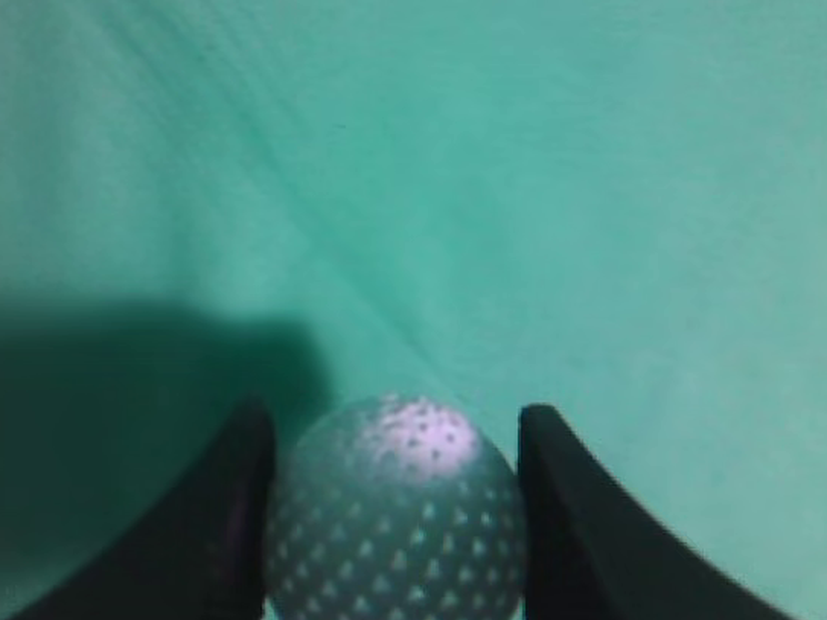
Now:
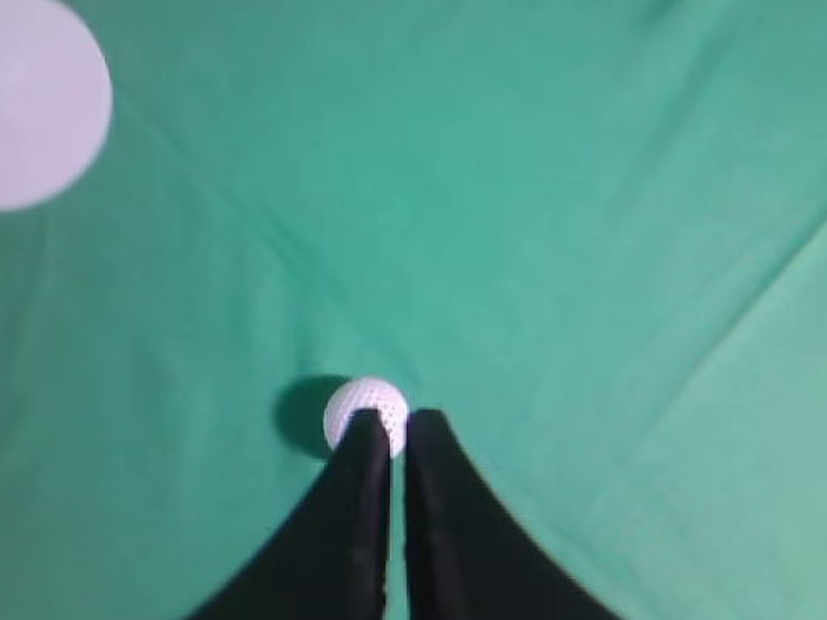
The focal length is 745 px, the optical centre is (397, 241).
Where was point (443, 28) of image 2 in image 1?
out of view
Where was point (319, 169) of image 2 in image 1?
out of view
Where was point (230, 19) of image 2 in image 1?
out of view
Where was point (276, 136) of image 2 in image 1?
out of view
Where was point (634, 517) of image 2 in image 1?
out of view
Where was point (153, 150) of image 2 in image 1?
out of view
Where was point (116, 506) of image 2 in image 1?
out of view
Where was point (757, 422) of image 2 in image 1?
out of view
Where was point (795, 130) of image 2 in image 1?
out of view
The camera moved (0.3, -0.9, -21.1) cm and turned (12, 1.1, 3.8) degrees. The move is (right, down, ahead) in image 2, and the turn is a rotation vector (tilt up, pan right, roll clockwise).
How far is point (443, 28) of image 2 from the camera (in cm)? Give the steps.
In image 1: out of view, so can't triangulate
Estimated depth: about 43.3 cm
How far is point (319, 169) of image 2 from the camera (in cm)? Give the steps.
In image 1: out of view, so can't triangulate
Estimated depth: about 41.3 cm
